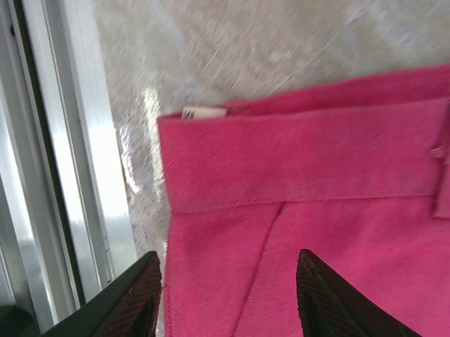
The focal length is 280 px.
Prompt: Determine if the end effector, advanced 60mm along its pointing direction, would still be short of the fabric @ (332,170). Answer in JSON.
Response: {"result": false}

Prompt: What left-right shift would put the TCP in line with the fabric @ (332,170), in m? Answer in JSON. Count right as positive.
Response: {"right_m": 0.048}

